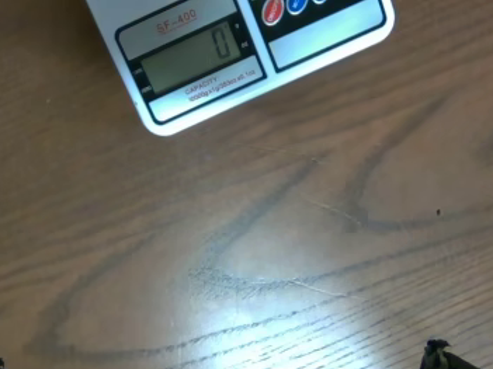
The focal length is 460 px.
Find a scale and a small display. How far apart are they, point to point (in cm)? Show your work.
Scale: pixel (218, 28), depth ≈ 24.5 cm
Small display: pixel (205, 52), depth ≈ 24.7 cm
Gap across the image ≈ 1.4 cm
Depth gap = 24.7 - 24.5 = 0.2 cm
Distance = √(gap across the image² + depth gap²) = √(1.4² + 0.2²) = 1.4 cm
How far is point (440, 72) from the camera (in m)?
0.267
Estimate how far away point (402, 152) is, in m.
0.273
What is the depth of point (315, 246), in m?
0.279
